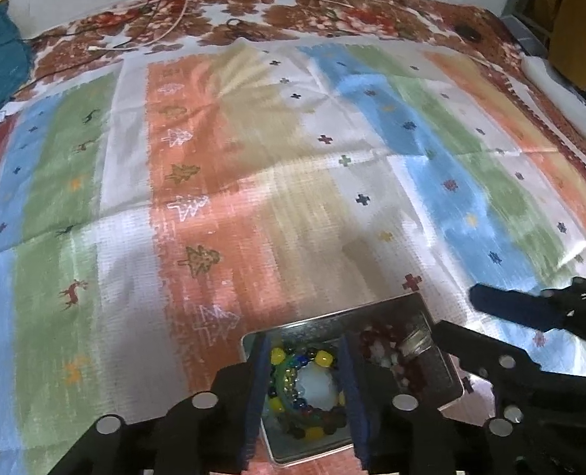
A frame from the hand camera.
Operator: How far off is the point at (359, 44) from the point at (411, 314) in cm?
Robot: Going straight from the point at (411, 314) to the point at (359, 44) covers 66.4 centimeters.
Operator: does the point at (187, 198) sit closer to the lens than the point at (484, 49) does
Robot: Yes.
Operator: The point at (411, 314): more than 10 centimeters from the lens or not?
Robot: Yes.
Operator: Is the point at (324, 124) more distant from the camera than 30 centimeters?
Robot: Yes.
